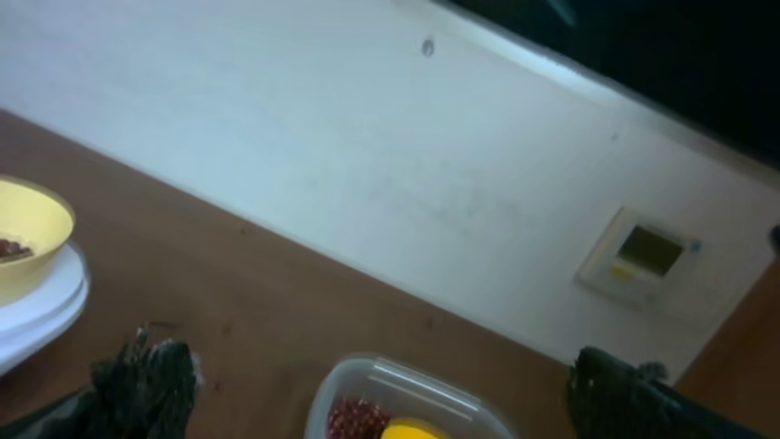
- the bowl located at <37, 214> lateral displacement from the gripper axis: left by 279 millimeters
- forward distance from the fingertips along the gripper's pointing direction to the bowl located at <37, 214>: 211 millimeters
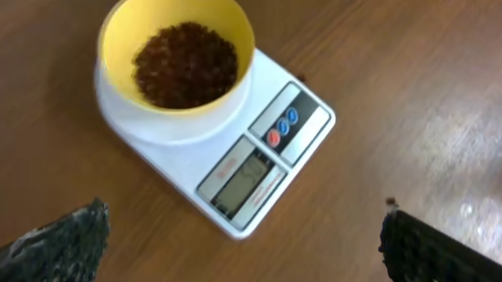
- the bowl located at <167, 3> lateral displacement from the gripper axis: left by 73 millimeters
- forward distance from the fingertips along the gripper's pointing direction to the bowl: 212 millimeters
